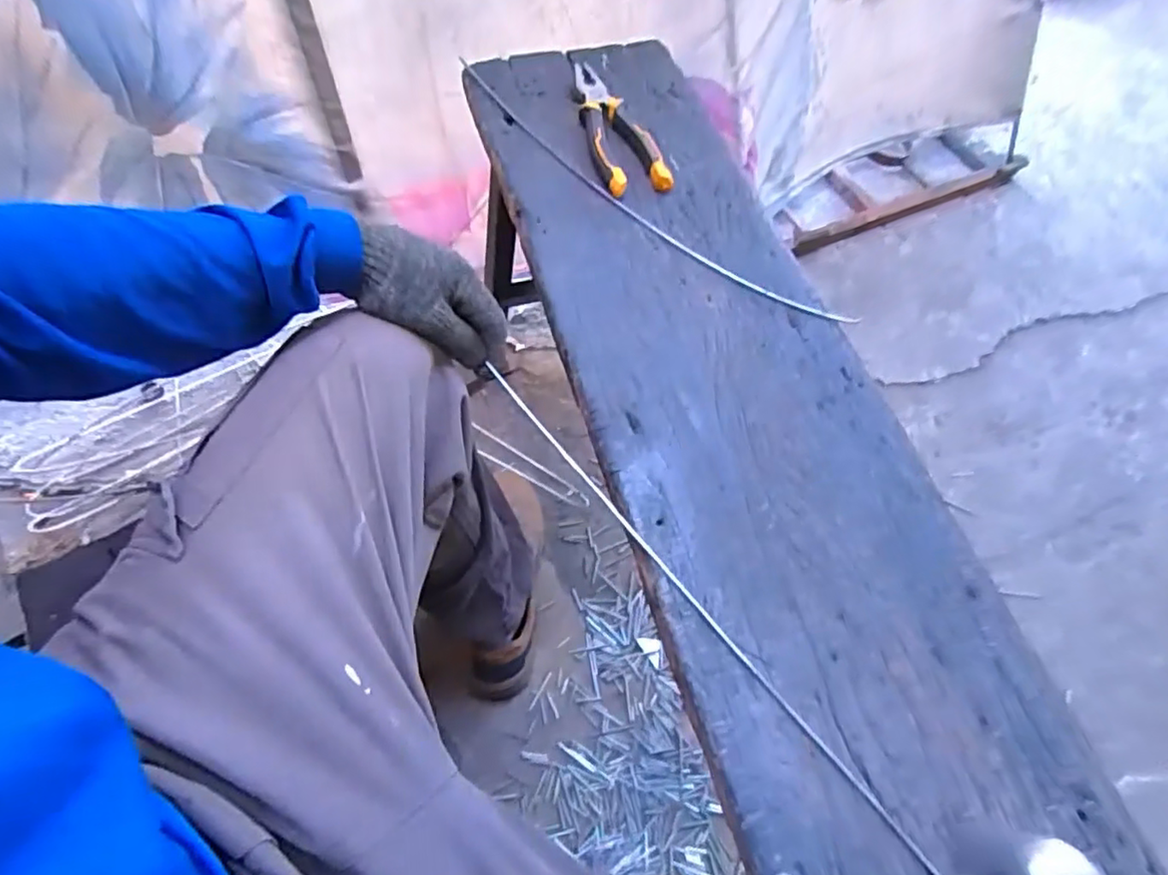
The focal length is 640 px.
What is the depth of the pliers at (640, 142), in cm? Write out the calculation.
Opposite edges: (586, 64), (653, 188)
Actual size across the view ≈ 15.1 cm
Size in pixels = sqrt((653 - 586)^2 + (188 - 64)^2) = 141 px
Depth = focal length * actual size / size in pixels = 640 * 15.1 / 141 = 68.5 cm
